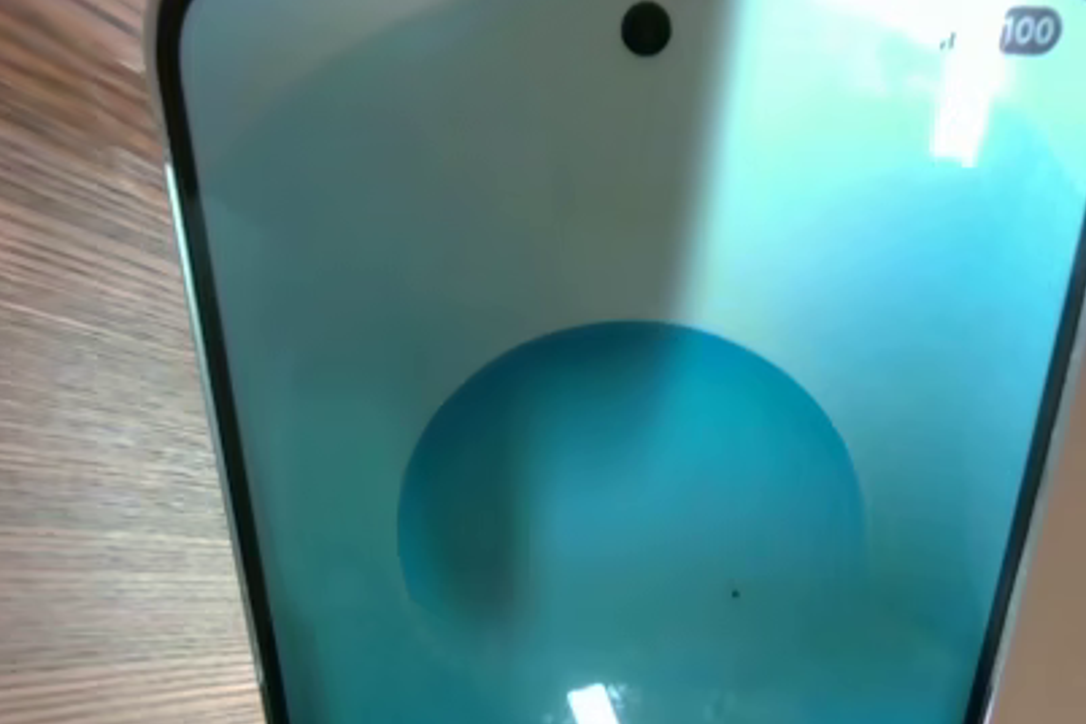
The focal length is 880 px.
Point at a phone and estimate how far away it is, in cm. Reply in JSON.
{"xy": [644, 255], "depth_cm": 7.1}
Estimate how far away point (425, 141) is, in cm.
6.7
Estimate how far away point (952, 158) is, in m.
0.07
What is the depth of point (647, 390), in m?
0.07
